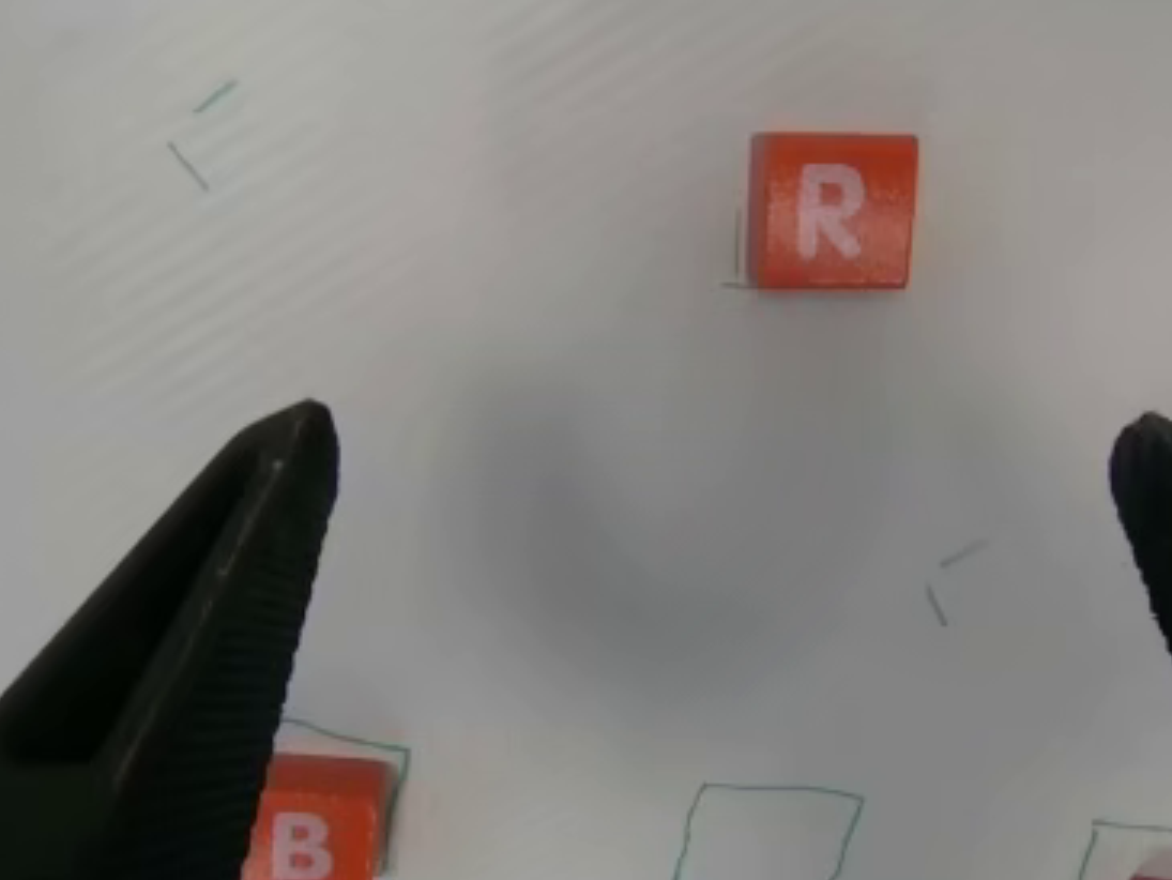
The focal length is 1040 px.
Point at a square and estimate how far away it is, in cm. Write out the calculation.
Pixel: (765, 833)
Endpoints: (681, 846), (841, 860)
Apparent size = sqrt((841 - 681)**2 + (860 - 846)**2) = 161 px
Real size ~ 4.2 cm
Depth = focal length * real size / apparent size = 1040 * 4.2 / 161 = 27.1 cm
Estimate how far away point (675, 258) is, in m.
0.213
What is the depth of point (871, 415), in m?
0.228
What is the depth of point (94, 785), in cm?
7.2
